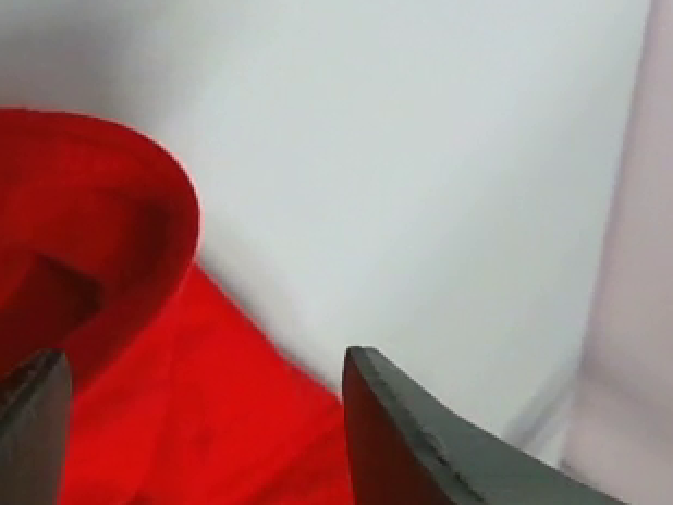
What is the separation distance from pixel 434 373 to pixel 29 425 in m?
0.336

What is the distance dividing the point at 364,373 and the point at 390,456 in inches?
0.82

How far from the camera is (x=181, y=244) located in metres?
0.173

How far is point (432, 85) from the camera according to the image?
27.0 cm

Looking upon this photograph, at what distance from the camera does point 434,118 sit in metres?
0.283

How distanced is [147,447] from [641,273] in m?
0.423

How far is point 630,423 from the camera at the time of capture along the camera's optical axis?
792 millimetres

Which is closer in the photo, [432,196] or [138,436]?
[138,436]

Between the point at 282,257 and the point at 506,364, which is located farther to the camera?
the point at 506,364

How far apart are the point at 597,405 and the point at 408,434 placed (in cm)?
75.0

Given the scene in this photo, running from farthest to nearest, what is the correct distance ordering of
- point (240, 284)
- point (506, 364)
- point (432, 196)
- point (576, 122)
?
point (506, 364), point (576, 122), point (432, 196), point (240, 284)

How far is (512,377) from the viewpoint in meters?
0.560

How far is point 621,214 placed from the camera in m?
0.529

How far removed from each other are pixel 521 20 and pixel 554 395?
460mm

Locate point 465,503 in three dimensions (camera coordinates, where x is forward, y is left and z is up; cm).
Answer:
(8.3, -1.2, -2.4)

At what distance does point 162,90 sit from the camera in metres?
0.177

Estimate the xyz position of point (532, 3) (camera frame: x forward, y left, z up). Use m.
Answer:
(0.294, -0.065, 0.083)

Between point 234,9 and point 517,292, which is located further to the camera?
point 517,292

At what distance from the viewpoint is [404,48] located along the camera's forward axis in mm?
245

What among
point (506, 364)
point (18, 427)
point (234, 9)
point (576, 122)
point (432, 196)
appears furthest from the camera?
point (506, 364)

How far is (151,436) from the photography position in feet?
0.745

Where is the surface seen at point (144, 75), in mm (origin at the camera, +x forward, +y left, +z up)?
(170, 39, 37)

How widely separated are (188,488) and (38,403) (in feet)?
0.522
